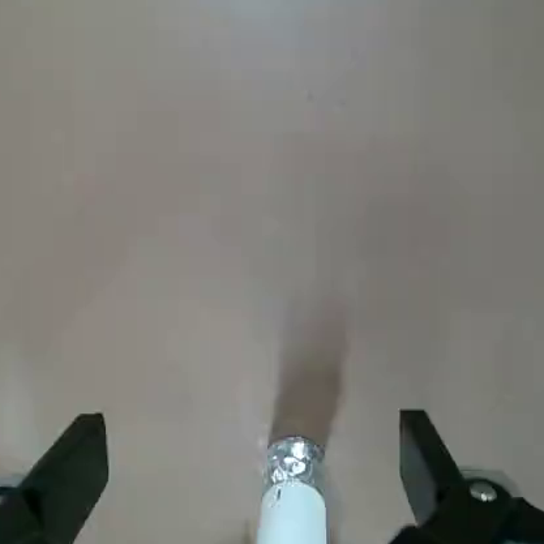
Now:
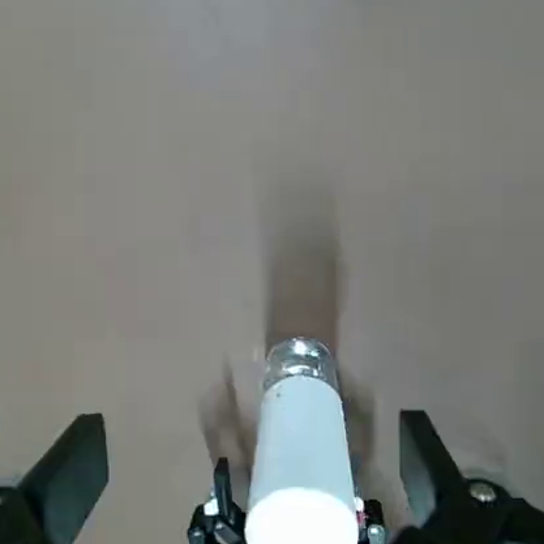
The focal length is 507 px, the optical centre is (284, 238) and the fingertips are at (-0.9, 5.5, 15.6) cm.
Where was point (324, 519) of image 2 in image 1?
out of view
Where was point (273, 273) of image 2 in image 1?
[282, 367]
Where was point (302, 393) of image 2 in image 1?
[295, 501]
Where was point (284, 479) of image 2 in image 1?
out of view
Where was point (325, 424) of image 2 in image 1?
[311, 536]
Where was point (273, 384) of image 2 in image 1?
[273, 484]
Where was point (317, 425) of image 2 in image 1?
[306, 537]
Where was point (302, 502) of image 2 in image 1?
out of view
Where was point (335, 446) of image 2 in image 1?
out of view
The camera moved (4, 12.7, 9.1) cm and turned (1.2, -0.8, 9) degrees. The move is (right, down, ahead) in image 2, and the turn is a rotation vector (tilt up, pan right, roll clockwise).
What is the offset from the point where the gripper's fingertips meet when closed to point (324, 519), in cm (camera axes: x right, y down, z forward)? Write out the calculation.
Match in image 1: out of view, so can't triangulate
Estimated depth ≈ 24.2 cm
Right of the camera ≈ 1.9 cm
Down from the camera ≈ 13.6 cm
Offset = (right, down, depth) - fingertips = (1.9, 13.6, 24.2) - (-0.9, 5.5, 15.6) = (2.8, 8.1, 8.6) cm
Between the fingers? no
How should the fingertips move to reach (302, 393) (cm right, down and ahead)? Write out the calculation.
Match in image 1: (295, 501)
Lens distortion: small
Without the rotation = (295, 501) rotated by (-1.2, 0.8, -9) degrees = (345, 509)
Shift in y = 509 - 393 = 116 px
Pixels from centre = 509 - 238 = 271 px
Depth = (focal length · move down - pixels from centre · move ahead) / shift = (507 · 12.7 - 271 · 9.1) / 116 = (6438.9 - 2466.1) / 116 = 3972.8 / 116 = 34.2 cm
Right of the camera = (x - centre x) · depth / focal length = (302 - 284) · 34.2 / 507 = 1.2 cm
Down from the camera = (y - centre y) · depth / focal length = (393 - 238) · 34.2 / 507 = 10.5 cm
Offset = (right, down, depth) - fingertips = (1.2, 10.5, 34.2) - (-0.9, 5.5, 15.6) = (2.1, 5.0, 18.6) cm
Between the fingers? no
